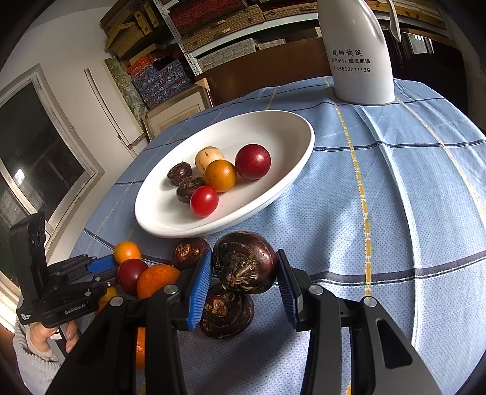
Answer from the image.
Turn the image a quarter turn counterclockwise. Which of the dark chestnut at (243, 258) or the red fruit at (254, 161) would then be further left?
The red fruit.
Sliding a ruler held flat across the picture from its bottom edge upward, which of the red fruit at (254, 161) or the dark chestnut does the ruler reach first?
The dark chestnut.
Sorting items by how far they are from the camera, closest first, does the red fruit at (254, 161) come after the dark chestnut?
Yes.
